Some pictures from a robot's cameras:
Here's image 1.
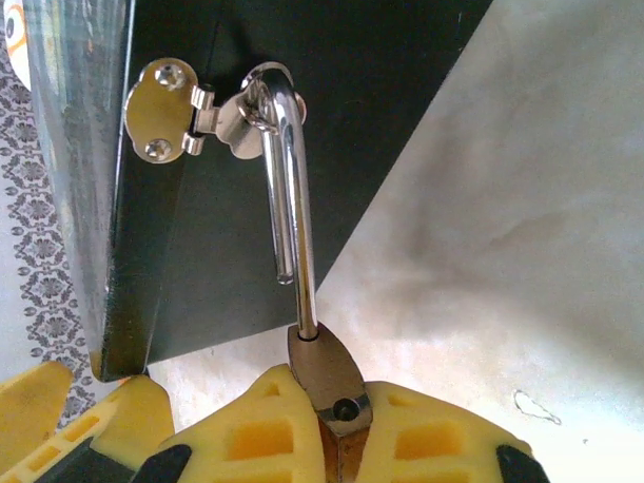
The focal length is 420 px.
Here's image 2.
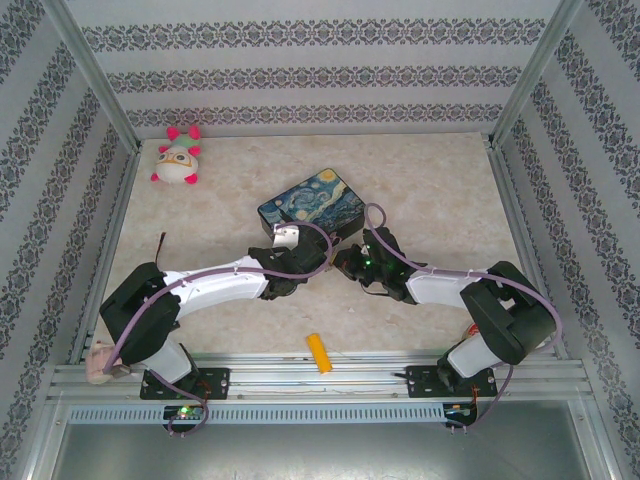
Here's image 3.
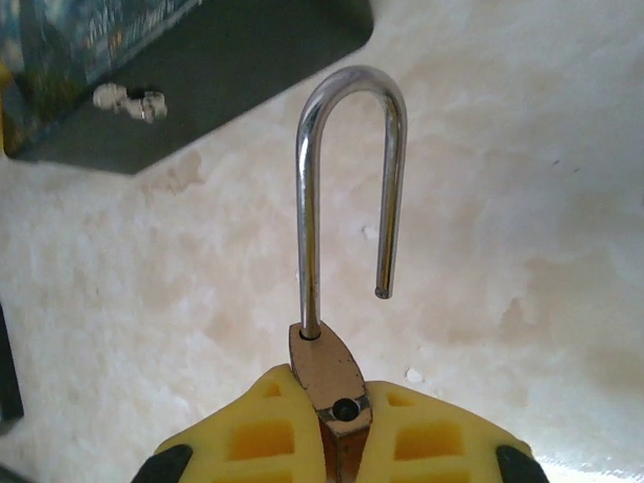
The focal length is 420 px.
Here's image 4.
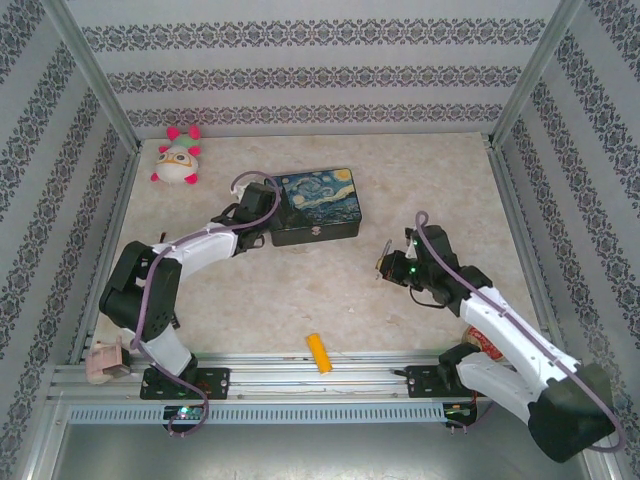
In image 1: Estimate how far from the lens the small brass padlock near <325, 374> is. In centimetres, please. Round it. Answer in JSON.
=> {"result_cm": 9}
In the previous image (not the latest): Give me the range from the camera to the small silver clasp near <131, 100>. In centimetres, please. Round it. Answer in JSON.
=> {"result_cm": 22}
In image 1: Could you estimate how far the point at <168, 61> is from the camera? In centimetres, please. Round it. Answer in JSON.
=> {"result_cm": 7}
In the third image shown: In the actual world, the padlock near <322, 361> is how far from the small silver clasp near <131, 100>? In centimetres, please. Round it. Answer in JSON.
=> {"result_cm": 20}
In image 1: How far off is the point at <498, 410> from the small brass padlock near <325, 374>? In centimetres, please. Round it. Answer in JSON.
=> {"result_cm": 6}
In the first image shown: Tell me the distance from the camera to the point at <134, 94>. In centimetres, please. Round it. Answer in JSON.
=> {"result_cm": 7}
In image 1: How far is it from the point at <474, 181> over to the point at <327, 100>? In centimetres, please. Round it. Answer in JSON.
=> {"result_cm": 5}
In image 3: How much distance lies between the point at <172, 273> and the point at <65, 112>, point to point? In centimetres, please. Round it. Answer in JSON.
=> {"result_cm": 13}
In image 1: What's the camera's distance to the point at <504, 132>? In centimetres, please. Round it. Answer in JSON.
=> {"result_cm": 11}
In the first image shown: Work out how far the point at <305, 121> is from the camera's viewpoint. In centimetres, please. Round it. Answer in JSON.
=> {"result_cm": 10}
